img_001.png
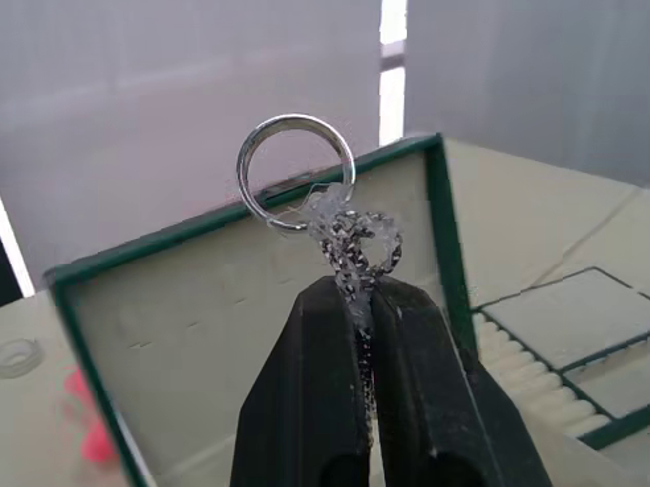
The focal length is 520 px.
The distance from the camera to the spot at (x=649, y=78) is 86 cm.
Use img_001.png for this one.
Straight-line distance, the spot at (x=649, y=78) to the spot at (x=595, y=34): 11 cm.
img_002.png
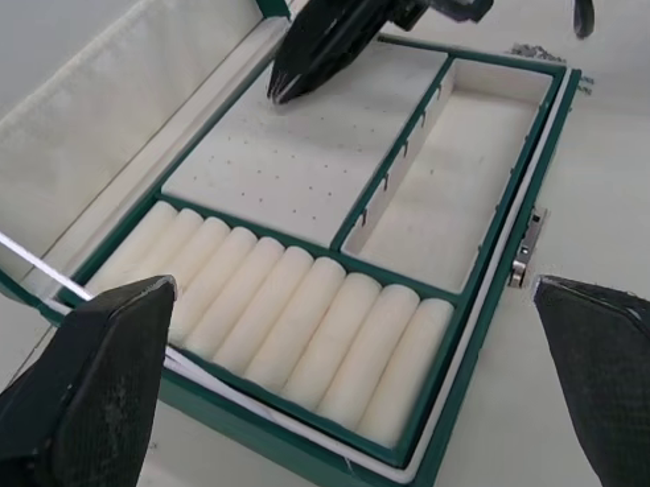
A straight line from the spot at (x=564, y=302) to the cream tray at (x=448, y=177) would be 16 cm long.
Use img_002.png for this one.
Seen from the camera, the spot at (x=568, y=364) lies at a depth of 9 cm.
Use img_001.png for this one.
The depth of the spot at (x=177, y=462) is 25 cm.
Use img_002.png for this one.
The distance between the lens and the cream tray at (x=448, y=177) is 24 cm.
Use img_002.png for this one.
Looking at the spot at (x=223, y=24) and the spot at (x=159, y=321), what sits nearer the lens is the spot at (x=159, y=321).
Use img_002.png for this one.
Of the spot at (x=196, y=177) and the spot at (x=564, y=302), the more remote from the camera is the spot at (x=196, y=177).
